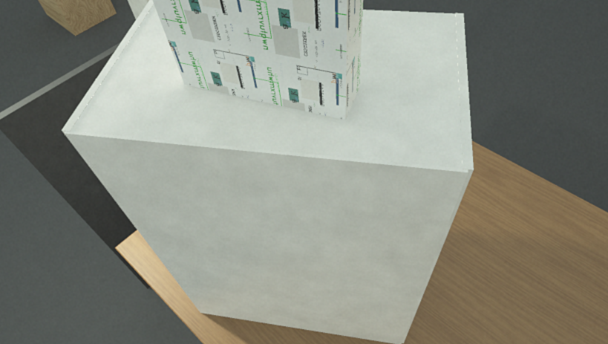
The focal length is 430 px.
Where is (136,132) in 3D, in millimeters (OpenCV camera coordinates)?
(-178, -42, 464)

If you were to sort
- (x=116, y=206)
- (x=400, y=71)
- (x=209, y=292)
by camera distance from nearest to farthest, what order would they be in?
(x=400, y=71) < (x=209, y=292) < (x=116, y=206)

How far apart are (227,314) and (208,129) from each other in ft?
1.840

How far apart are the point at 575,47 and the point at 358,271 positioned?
91.33 inches

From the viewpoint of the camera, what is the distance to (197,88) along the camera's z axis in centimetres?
50.0

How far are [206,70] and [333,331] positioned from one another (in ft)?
1.988

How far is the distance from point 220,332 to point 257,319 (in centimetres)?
8.2

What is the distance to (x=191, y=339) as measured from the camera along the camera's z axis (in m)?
1.531

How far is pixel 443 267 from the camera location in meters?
0.947

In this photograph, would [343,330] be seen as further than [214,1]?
Yes

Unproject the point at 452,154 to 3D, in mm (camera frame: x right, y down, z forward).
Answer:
(143, -16, 417)

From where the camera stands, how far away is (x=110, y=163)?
504mm

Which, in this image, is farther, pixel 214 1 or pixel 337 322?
pixel 337 322

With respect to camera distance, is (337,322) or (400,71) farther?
(337,322)

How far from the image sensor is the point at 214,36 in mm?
426

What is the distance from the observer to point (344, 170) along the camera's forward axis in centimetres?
43.5

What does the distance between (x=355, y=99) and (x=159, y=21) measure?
11.82 inches

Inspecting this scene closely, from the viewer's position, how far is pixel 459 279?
0.929 metres

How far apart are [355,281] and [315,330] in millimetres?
290

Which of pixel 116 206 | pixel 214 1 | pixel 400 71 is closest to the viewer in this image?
pixel 214 1

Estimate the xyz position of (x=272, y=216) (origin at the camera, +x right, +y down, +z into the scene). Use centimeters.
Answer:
(-3.9, 5.5, 53.6)

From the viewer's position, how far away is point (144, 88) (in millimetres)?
506

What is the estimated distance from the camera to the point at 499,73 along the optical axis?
7.307 feet
